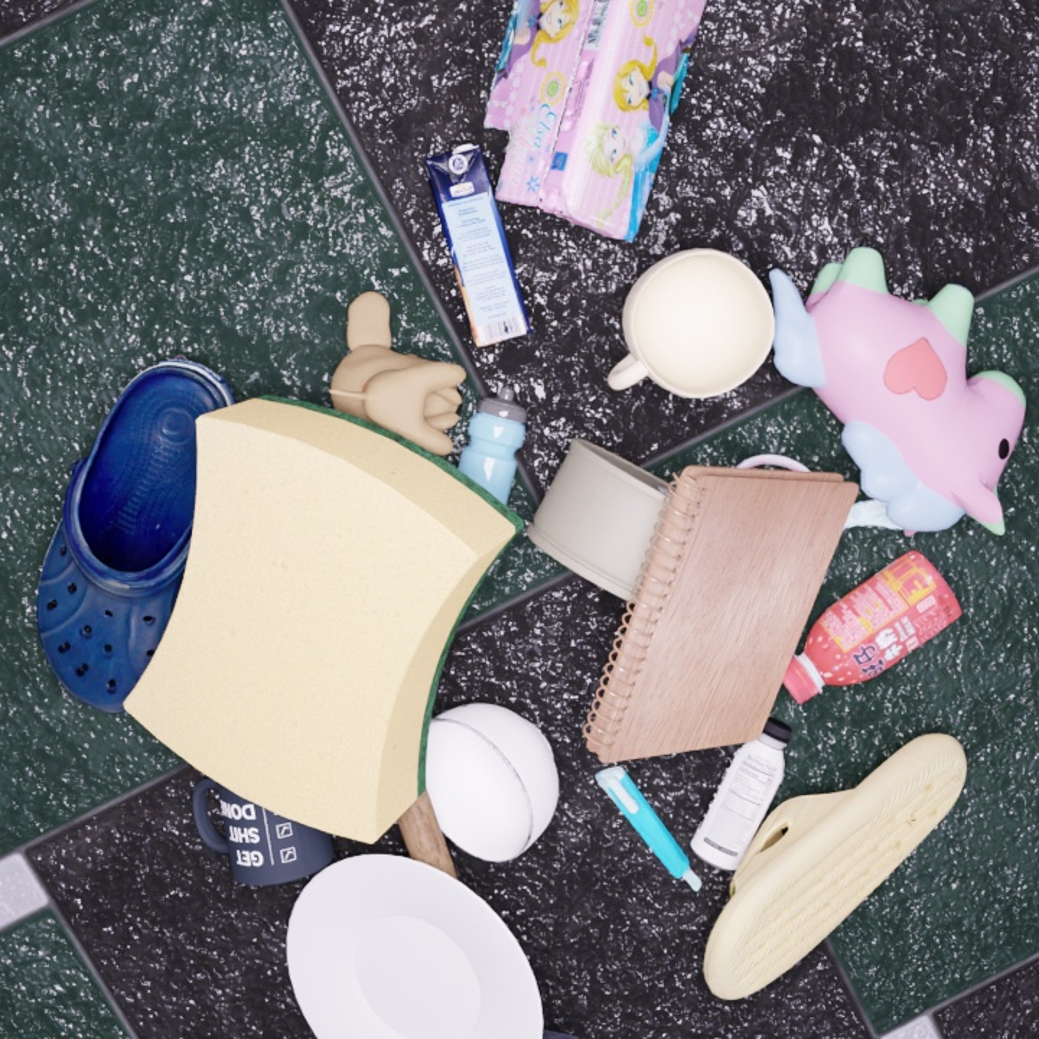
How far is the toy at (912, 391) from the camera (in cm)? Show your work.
Opposite edges: (820, 271), (1003, 531)
Real span parallel to the image plane ≈ 22.2 cm
Span in pixels = √((1003 − 820)² + (531 − 271)²) = 318 px
Focal length ≈ 1320 px
Depth = focal length × real span ÷ span in pixels = 1320 × 22.2 ÷ 318 = 92.2 cm
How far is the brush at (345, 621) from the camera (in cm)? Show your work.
Opposite edges: (384, 429), (246, 800)
Real span parallel to the image plane ≈ 25.5 cm
Span in pixels = √((384 − 246)² + (800 − 429)²) = 396 px
Depth = focal length × real span ÷ span in pixels = 1320 × 25.5 ÷ 396 = 85.0 cm
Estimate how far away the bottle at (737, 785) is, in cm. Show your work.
Opposite edges: (781, 721), (710, 865)
Real span parallel to the image plane ≈ 12.1 cm
Span in pixels = √((781 − 710)² + (865 − 721)²) = 161 px
Depth = focal length × real span ÷ span in pixels = 1320 × 12.1 ÷ 161 = 99.2 cm
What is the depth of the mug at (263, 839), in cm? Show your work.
Opposite edges: (192, 796), (333, 861)
Real span parallel to the image plane ≈ 11.1 cm
Span in pixels = √((333 − 192)² + (861 − 796)²) = 155 px
Depth = focal length × real span ÷ span in pixels = 1320 × 11.1 ÷ 155 = 94.5 cm
